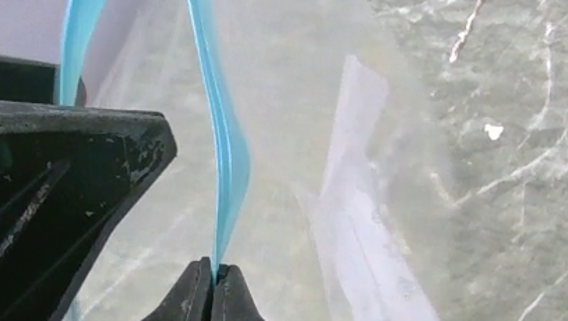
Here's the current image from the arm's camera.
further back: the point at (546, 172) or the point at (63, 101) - the point at (546, 172)
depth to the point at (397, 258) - 395 mm
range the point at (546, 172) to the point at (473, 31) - 123 mm
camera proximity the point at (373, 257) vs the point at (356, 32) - the point at (373, 257)
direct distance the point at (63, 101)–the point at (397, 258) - 272 mm
